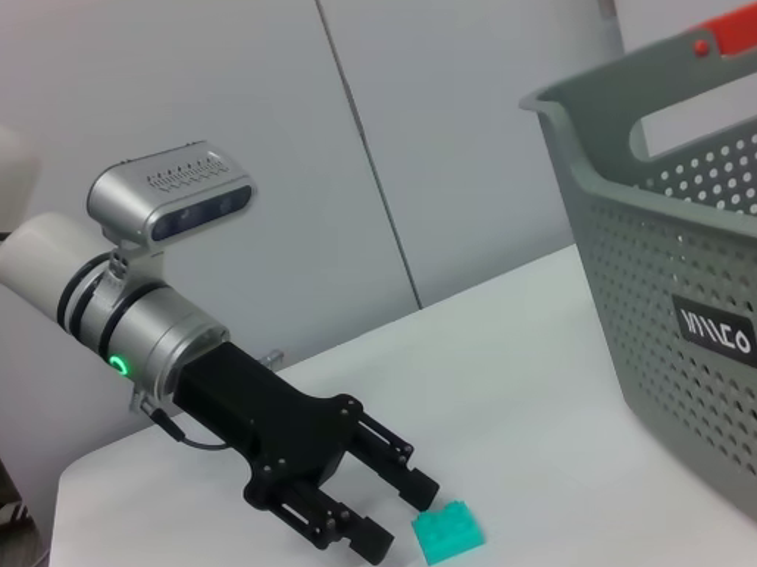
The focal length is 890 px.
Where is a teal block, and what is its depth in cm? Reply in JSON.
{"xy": [449, 535], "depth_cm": 47.2}
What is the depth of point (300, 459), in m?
0.461
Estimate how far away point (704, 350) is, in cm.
38.3
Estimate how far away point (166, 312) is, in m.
0.500
